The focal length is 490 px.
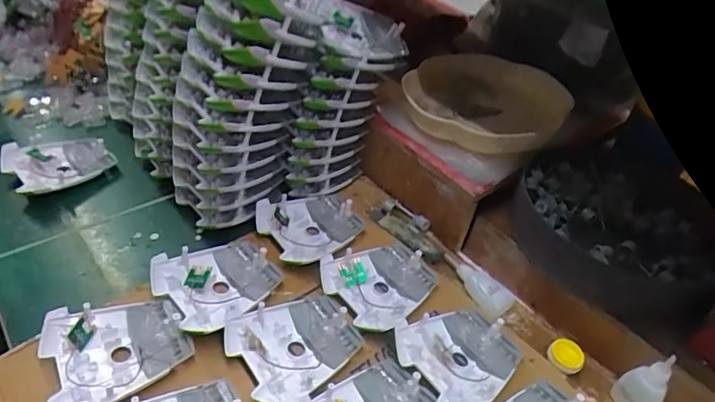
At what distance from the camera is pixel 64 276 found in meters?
0.482

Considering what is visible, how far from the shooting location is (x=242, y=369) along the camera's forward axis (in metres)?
0.420

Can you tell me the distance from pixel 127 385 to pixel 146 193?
0.260 meters

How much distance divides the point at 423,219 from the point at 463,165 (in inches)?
3.22

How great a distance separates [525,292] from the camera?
20.82 inches

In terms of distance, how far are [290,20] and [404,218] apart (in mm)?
259

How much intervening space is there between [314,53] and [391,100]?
139 millimetres

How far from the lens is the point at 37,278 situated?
48.1cm

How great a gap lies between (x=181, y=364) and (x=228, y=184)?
0.186 metres

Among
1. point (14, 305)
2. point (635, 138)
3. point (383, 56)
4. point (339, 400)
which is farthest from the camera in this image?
point (635, 138)

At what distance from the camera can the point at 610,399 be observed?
0.454 metres

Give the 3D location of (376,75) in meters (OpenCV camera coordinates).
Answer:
(0.021, -0.142, 0.554)

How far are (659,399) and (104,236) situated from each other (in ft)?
1.839

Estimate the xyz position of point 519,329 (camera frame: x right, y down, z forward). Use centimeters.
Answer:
(16.7, 13.2, 50.4)

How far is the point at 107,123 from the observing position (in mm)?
650

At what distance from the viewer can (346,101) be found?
0.547m

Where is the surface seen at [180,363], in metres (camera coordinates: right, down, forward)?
(-0.150, 0.137, 0.415)

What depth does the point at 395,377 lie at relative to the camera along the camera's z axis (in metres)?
0.424

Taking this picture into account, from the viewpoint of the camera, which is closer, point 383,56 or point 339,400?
point 339,400

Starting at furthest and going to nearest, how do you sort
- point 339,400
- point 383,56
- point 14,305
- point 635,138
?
point 635,138
point 383,56
point 14,305
point 339,400

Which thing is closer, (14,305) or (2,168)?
(14,305)

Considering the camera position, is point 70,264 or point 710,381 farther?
point 70,264

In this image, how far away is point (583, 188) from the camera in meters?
0.555
